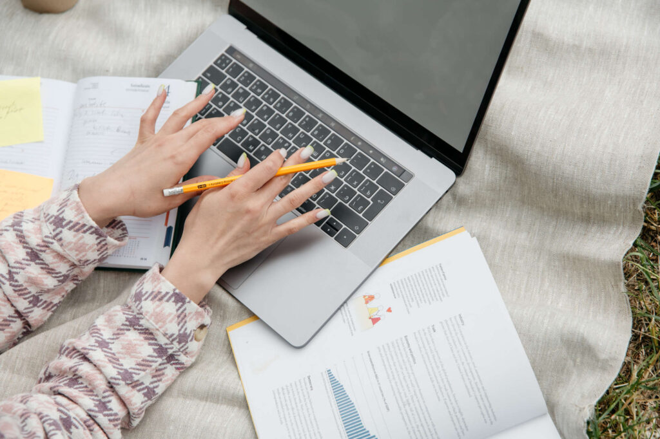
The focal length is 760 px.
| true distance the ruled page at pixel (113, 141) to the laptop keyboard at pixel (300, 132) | 213mm |
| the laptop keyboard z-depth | 846mm |
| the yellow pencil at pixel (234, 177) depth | 790mm |
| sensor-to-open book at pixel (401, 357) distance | 784mm |
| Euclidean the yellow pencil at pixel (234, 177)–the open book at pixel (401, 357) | 255mm |
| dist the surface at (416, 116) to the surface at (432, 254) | 150mm |
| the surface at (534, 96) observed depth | 867mm |
